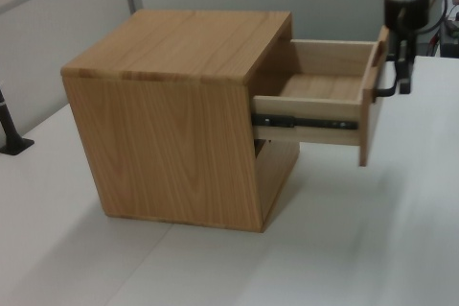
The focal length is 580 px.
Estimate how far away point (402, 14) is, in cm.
96.4
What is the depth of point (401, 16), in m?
0.968
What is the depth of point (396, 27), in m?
0.983
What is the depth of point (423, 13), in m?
0.970
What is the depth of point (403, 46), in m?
0.993
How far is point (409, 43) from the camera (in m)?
0.991
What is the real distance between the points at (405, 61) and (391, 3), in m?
0.098
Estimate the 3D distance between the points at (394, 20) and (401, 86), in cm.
13.8
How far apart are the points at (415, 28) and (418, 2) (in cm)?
4.2
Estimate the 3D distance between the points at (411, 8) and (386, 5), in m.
0.044
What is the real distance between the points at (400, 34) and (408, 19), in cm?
2.8
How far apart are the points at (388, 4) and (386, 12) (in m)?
0.017
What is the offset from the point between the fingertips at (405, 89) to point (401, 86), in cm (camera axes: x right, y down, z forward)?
-1.1, -0.4, -0.9
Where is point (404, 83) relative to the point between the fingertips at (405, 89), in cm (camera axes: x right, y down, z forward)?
-0.6, -0.6, -2.2
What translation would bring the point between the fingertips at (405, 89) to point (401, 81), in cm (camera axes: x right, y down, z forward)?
-1.2, -1.1, -2.4
